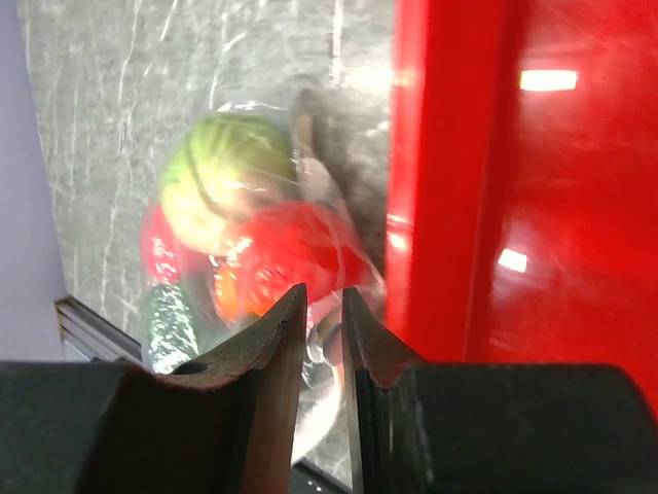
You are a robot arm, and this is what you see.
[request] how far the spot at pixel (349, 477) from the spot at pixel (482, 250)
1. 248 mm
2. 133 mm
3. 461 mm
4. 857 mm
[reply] 1
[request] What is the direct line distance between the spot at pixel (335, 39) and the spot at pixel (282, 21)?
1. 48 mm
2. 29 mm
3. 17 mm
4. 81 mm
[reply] 1
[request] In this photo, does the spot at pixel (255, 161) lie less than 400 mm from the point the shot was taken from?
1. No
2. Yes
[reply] 2
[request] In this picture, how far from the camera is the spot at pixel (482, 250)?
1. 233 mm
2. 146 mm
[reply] 1
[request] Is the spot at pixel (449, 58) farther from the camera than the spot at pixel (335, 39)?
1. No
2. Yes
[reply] 1
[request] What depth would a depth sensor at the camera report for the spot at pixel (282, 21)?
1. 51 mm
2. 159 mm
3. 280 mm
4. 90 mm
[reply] 3
